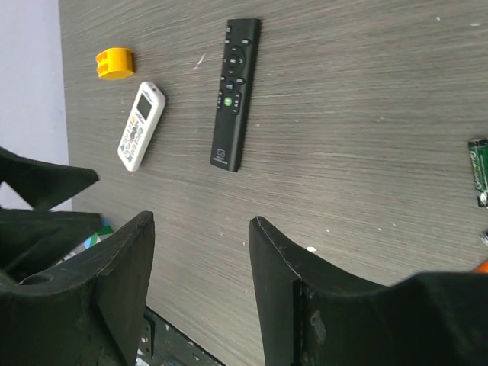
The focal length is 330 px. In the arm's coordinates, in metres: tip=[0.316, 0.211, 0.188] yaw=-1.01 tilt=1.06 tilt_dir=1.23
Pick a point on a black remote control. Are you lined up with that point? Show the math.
Black remote control: pixel (242, 28)
Where the gripper would land, going straight down: (363, 188)
Offset right in the picture ≈ -0.116 m
Offset up in the picture ≈ 0.145 m
Picture right, in the arm's axes = (cos(yaw), sin(yaw)) = (cos(-1.01), sin(-1.01)) = (0.532, -0.847)
Picture up, in the arm's axes = (-sin(yaw), cos(yaw)) = (0.847, 0.532)
Move = offset right · picture right + offset up · picture up = -0.116 · (0.532, -0.847) + 0.145 · (0.847, 0.532) = (0.061, 0.175) m
New position = tip + move = (0.316, 0.211) + (0.061, 0.175) = (0.377, 0.386) m
Length of the move = √(0.061² + 0.175²) = 0.185 m
Lined up (within 0.02 m)? 0.185 ≥ 0.02, so no
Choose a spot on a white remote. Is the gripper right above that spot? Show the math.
White remote: pixel (148, 106)
Where the gripper would land, going straight down: (363, 188)
Offset right in the picture ≈ -0.272 m
Offset up in the picture ≈ 0.082 m
Picture right, in the arm's axes = (cos(yaw), sin(yaw)) = (cos(-1.01), sin(-1.01)) = (0.532, -0.847)
Picture up, in the arm's axes = (-sin(yaw), cos(yaw)) = (0.847, 0.532)
Move = offset right · picture right + offset up · picture up = -0.272 · (0.532, -0.847) + 0.082 · (0.847, 0.532) = (-0.075, 0.274) m
New position = tip + move = (0.316, 0.211) + (-0.075, 0.274) = (0.241, 0.485) m
Length of the move = √((-0.075)² + 0.274²) = 0.284 m
Lined up (within 0.02 m)? 0.284 ≥ 0.02, so no
